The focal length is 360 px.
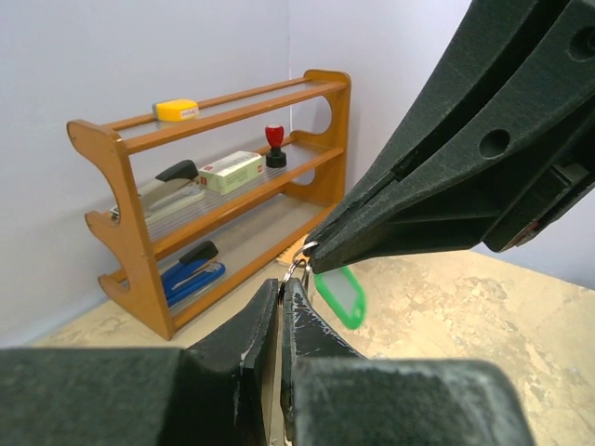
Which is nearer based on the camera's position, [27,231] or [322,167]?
[27,231]

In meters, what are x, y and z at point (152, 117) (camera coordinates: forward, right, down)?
(0.488, -0.202, -0.147)

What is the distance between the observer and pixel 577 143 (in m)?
0.12

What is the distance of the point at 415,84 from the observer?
2.281 feet

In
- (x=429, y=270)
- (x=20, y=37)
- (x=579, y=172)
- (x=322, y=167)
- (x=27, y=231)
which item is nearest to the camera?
(x=579, y=172)

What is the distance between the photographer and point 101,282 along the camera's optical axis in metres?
0.61

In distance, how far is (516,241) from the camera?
157mm

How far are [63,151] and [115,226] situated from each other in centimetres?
16.3

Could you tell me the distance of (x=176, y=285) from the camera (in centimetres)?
58.6

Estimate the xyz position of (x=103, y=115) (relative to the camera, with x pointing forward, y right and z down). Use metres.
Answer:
(0.549, -0.304, -0.169)

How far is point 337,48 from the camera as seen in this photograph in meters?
0.76

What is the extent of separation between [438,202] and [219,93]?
2.167 feet

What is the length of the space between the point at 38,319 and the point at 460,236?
63.3 cm

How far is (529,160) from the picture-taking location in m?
0.12

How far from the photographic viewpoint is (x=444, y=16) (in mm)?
617

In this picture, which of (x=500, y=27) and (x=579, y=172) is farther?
(x=579, y=172)

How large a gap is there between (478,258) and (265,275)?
409 millimetres
